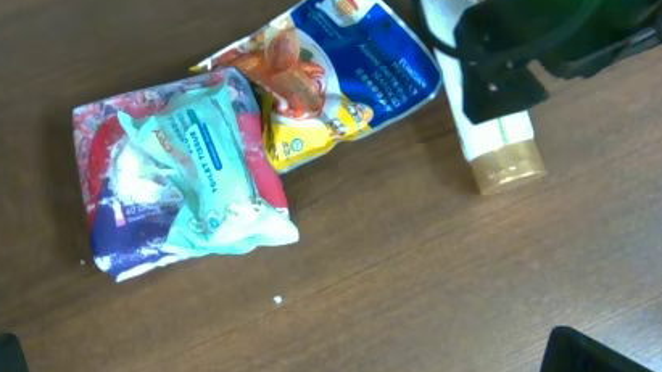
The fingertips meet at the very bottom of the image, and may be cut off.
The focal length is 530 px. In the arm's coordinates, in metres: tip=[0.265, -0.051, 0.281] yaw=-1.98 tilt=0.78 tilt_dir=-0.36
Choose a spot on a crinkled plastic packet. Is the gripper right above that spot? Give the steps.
Crinkled plastic packet: at (339, 63)
Where the gripper would land: (304, 354)
Gap right in the picture: about 0.029 m
Gap up in the picture: about 0.220 m
Picture right, in the arm's axes = (cos(yaw), sin(yaw)) = (cos(-1.98), sin(-1.98)) = (-0.398, -0.917)
Picture up, in the arm's axes = (-sin(yaw), cos(yaw)) = (0.917, -0.398)
Move = gap right * picture right + gap up * picture up = 0.029 * (-0.398, -0.917) + 0.220 * (0.917, -0.398) = (0.190, -0.114) m
Target = tip + move = (0.265, -0.051) + (0.190, -0.114) = (0.455, -0.165) m
Length of the move = sqrt(0.190^2 + (-0.114)^2) = 0.222 m
Lined up (within 0.02 m)? 0.222 >= 0.02, so no
